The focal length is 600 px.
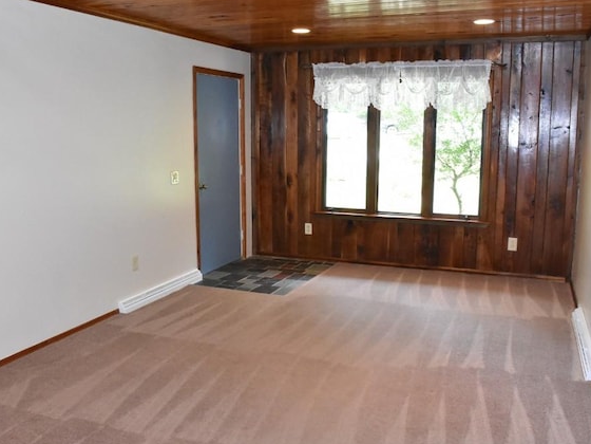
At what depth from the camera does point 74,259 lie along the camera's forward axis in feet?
12.8

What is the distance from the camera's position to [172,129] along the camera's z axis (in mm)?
4867

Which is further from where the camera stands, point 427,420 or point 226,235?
point 226,235

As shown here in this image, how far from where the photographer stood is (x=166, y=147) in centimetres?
480

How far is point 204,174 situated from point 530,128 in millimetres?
2914

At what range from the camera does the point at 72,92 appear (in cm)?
379

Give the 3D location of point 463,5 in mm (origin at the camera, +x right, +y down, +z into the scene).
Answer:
(1059, -1359, 3768)

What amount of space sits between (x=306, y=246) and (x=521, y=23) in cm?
291

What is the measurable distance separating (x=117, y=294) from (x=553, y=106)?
12.9ft

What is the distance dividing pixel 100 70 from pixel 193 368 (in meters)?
2.11

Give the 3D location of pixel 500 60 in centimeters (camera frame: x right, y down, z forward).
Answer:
(180, -141, 525)

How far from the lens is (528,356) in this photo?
363 cm

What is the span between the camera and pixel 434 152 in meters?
5.57

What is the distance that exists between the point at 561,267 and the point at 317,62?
295 cm

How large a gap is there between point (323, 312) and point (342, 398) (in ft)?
4.61

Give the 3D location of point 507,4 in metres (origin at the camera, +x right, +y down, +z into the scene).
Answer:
(1.32, -1.35, 3.73)

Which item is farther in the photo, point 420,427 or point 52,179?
point 52,179

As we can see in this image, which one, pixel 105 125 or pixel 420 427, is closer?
pixel 420 427

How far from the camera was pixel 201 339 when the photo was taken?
12.7 feet

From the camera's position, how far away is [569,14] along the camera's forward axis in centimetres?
406

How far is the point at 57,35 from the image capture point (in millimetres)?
3655

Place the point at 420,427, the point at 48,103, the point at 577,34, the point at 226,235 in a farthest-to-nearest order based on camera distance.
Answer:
the point at 226,235
the point at 577,34
the point at 48,103
the point at 420,427

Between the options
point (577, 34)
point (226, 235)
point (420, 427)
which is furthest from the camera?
point (226, 235)
